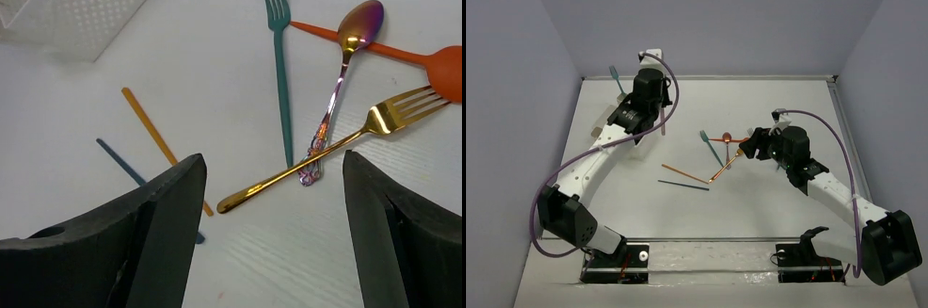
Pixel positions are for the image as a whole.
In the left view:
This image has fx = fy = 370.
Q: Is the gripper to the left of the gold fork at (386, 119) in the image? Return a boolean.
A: true
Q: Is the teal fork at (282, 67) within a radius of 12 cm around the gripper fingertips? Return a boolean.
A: false
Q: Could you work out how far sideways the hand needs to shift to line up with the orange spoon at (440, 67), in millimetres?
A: Looks like 115 mm to the right.
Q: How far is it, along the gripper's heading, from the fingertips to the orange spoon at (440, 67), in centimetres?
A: It's 11.2 cm.
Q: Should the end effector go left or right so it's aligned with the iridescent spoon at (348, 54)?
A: The answer is right.
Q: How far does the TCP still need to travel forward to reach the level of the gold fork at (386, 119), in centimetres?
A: 8.7 cm.
